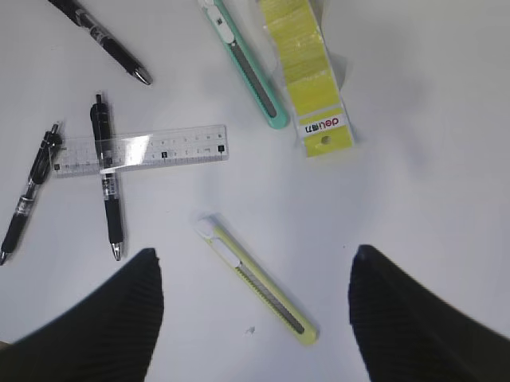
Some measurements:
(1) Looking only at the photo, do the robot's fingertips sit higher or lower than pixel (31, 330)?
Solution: Higher
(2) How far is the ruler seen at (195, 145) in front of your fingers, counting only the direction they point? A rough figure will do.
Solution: About 21 cm
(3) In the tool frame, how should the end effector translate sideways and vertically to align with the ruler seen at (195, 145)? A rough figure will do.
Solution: 4 cm to the left, 4 cm down
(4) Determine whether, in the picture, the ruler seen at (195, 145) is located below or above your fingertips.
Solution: Above
